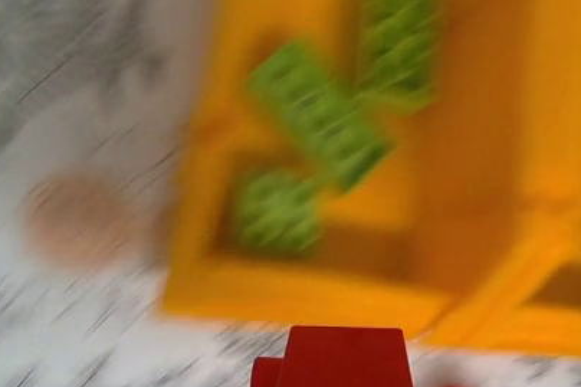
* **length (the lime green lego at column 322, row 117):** 6.3 cm.
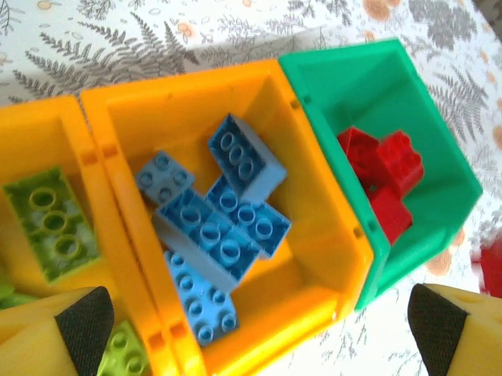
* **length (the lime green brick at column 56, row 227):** 6.2 cm.
